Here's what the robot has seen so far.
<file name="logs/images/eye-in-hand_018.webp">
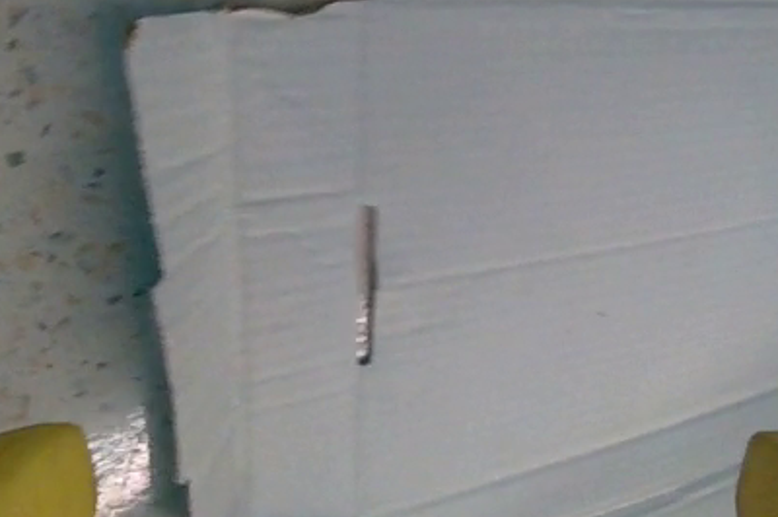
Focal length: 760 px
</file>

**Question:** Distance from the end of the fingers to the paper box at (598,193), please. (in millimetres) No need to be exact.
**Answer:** 123 millimeters.

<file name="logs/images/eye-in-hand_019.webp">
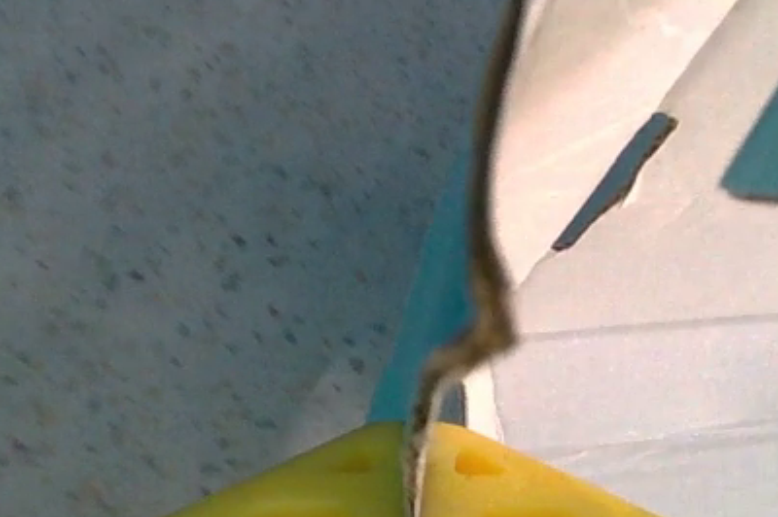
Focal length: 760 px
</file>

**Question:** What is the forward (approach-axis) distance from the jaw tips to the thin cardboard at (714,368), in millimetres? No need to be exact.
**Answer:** 71 millimeters.

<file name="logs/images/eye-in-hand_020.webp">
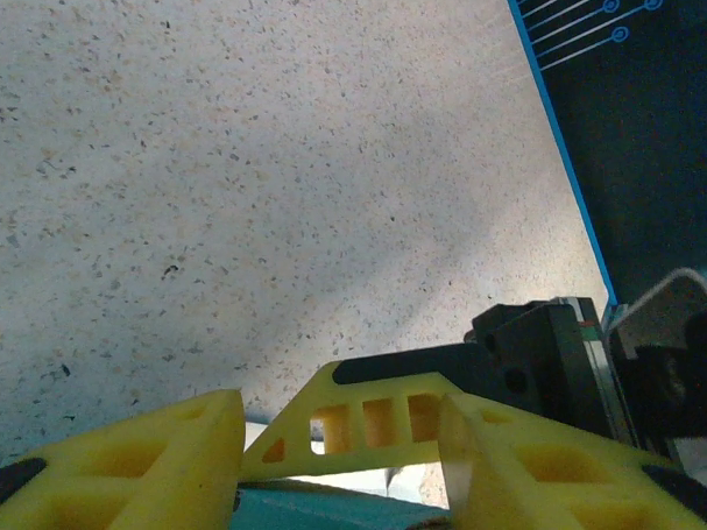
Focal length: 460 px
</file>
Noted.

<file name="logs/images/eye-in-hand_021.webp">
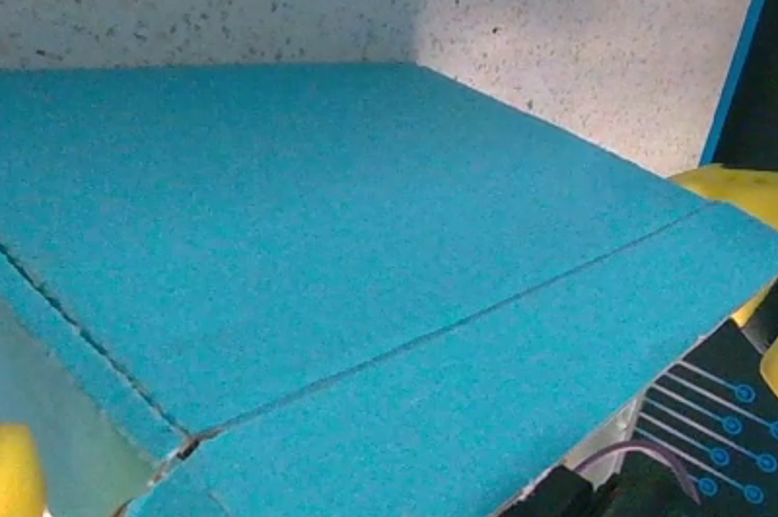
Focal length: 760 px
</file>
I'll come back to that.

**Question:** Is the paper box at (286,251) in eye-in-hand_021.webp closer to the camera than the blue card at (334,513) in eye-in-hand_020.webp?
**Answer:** No.

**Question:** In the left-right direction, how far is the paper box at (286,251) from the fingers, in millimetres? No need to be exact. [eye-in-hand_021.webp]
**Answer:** Left 23 millimeters.

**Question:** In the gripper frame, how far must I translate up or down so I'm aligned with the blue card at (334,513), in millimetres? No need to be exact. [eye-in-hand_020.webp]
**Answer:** Down 15 millimeters.

